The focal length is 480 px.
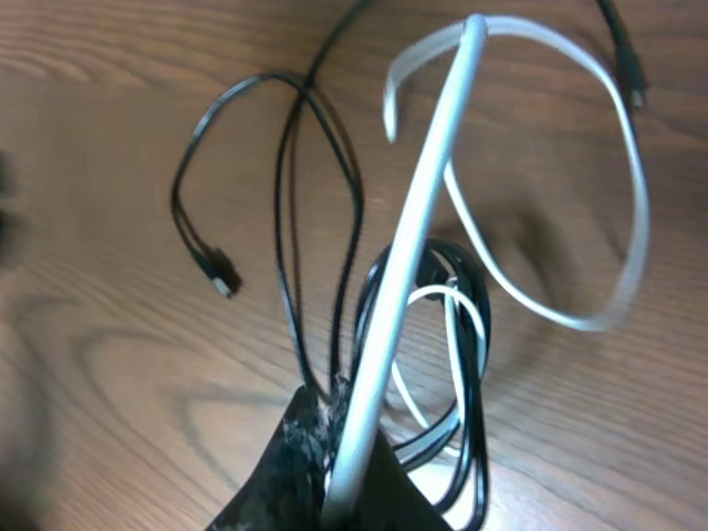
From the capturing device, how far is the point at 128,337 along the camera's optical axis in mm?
346

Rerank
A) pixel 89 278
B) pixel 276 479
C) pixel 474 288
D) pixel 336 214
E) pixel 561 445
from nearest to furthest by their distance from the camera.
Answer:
1. pixel 276 479
2. pixel 474 288
3. pixel 561 445
4. pixel 336 214
5. pixel 89 278

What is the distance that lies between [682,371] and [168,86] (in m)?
0.363

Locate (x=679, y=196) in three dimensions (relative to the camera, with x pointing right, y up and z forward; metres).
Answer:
(0.146, 0.031, 0.227)

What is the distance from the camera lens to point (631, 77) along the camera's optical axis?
0.238 meters

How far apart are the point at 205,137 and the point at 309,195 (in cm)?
9.9

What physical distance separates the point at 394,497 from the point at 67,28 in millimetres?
503

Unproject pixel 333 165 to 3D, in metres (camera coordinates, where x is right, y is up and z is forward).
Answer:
(-0.013, 0.061, 0.295)

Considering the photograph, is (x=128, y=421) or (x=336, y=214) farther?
(x=128, y=421)

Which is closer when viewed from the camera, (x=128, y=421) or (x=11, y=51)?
(x=128, y=421)

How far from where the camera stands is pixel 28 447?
0.379 meters

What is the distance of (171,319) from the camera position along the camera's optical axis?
0.332 meters

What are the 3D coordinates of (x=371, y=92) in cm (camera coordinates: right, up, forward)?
(1.0, 10.4, 29.0)

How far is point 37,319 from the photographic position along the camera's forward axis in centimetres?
38.8

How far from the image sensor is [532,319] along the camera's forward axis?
0.245 meters

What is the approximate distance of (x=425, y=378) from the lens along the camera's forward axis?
0.858 feet

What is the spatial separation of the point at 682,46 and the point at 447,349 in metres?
0.179

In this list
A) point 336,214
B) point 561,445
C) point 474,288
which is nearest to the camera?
point 474,288

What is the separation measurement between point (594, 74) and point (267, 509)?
259mm

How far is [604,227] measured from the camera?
0.237 metres

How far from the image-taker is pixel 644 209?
0.759 ft

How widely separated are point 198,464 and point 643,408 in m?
0.257

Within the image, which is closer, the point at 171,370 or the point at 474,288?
the point at 474,288
